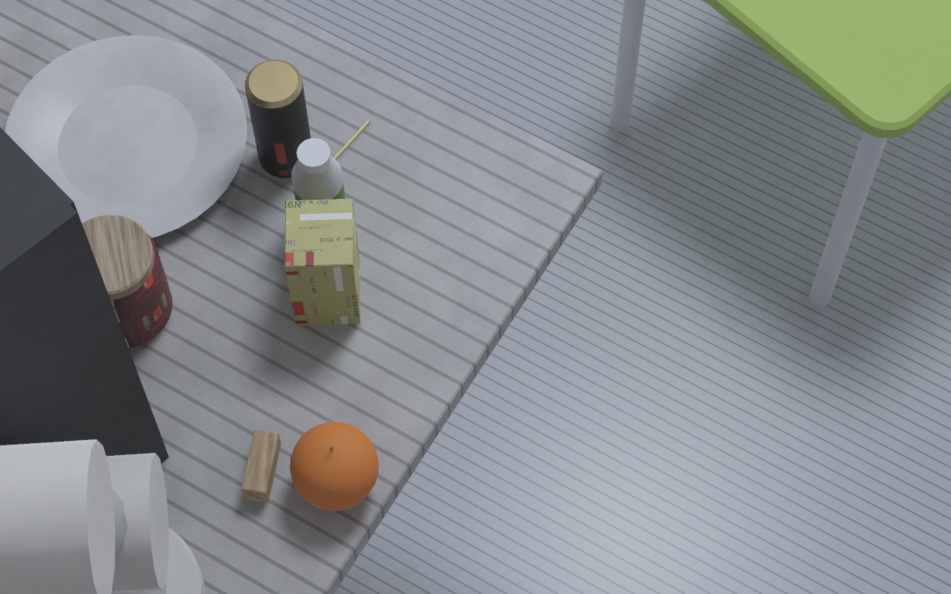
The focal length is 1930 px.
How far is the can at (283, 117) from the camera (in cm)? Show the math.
Physical size ~ 5.2 cm
Edge pixels: (252, 123), (307, 114)
Size in the image = sqrt((307 - 252)**2 + (123 - 114)**2) = 56 px
Distance = focal length * physical size / size in the image = 1930 * 5.2 / 56 = 179.2 cm
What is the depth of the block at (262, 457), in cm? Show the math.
Physical size ~ 6.2 cm
Edge pixels: (254, 499), (268, 432)
Size in the image = sqrt((268 - 254)**2 + (499 - 432)**2) = 68 px
Distance = focal length * physical size / size in the image = 1930 * 6.2 / 68 = 176.0 cm
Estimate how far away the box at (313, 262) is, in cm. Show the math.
Physical size ~ 6.5 cm
Edge pixels: (284, 263), (359, 261)
Size in the image = sqrt((359 - 284)**2 + (263 - 261)**2) = 75 px
Distance = focal length * physical size / size in the image = 1930 * 6.5 / 75 = 167.3 cm
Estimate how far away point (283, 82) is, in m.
1.773
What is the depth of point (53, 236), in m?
1.348
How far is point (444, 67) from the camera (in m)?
2.782
